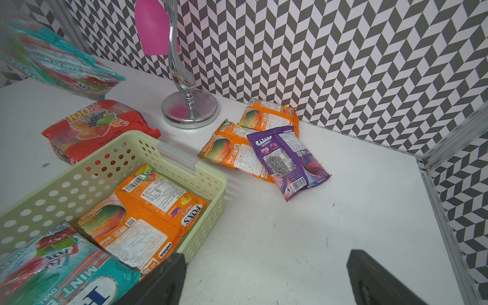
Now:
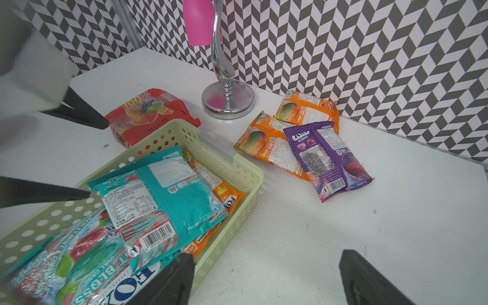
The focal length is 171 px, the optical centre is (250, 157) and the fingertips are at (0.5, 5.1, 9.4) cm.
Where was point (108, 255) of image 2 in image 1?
[48, 288]
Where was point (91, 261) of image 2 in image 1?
[25, 298]
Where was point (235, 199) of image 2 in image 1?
[201, 208]
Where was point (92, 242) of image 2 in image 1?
[26, 276]
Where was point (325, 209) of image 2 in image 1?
[290, 208]
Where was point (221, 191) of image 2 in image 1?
[185, 201]
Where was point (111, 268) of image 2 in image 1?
[53, 302]
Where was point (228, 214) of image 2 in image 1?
[193, 223]
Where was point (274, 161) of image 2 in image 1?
[239, 166]
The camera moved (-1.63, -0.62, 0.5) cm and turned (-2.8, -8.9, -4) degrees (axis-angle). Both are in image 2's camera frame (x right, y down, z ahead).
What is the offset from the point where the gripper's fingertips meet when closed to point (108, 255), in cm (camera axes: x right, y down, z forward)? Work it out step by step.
Match in image 1: (48, 288)
Lens distortion: small
With the camera's turn undone = (48, 288) rotated by (2.8, 8.9, 4) degrees = (100, 247)
Parallax in x = 100 - 108 = -8 px, too small to triangulate
Depth ≈ 21.8 cm
Right of the camera ≈ -18.3 cm
Down from the camera ≈ 11.7 cm
Offset = (right, down, depth) - fingertips = (-18.3, 11.7, 21.8) - (0.5, 5.1, 9.4) = (-18.8, 6.6, 12.4) cm
Between the fingers? no
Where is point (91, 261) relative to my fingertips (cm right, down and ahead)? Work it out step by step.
Match in image 1: (25, 298)
Lens distortion: small, but non-square pixels can throw off triangulation
Depth ≈ 21.2 cm
Right of the camera ≈ -19.9 cm
Down from the camera ≈ 12.1 cm
Offset = (right, down, depth) - fingertips = (-19.9, 12.1, 21.2) - (0.5, 5.1, 9.4) = (-20.4, 7.0, 11.8) cm
Between the fingers? no
